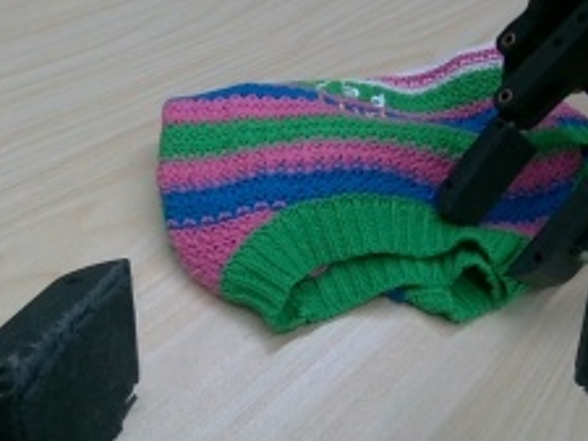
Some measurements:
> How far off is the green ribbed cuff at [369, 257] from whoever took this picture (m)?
0.196 meters or so.
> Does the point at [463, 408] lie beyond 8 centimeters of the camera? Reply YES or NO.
YES.
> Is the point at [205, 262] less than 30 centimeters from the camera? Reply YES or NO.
YES.
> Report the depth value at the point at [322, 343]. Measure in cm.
Close to 18.3 centimeters.
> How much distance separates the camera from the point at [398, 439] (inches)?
Close to 6.3 inches.
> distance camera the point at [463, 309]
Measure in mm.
192 millimeters or so.
